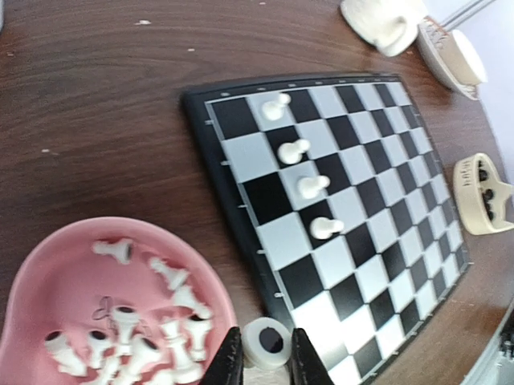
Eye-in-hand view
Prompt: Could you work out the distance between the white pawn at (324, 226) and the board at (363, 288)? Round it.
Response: 0.07 meters

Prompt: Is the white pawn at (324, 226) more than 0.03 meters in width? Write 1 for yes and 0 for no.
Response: 0

